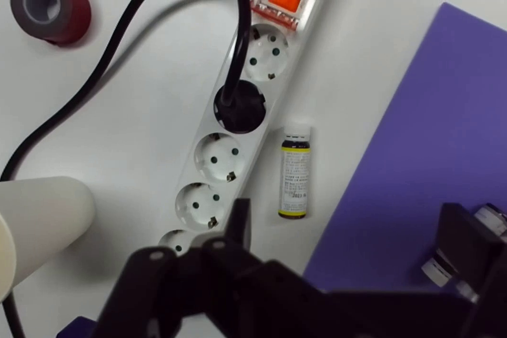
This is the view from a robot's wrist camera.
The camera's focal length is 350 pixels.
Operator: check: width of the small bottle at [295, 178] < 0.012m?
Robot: nope
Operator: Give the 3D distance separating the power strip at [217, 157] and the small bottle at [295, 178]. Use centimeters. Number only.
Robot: 6.6
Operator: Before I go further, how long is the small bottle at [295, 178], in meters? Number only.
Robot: 0.078
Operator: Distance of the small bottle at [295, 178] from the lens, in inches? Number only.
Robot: 11.2
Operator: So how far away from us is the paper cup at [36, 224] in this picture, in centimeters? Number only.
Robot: 24.8
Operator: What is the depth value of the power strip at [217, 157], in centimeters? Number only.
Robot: 28.9
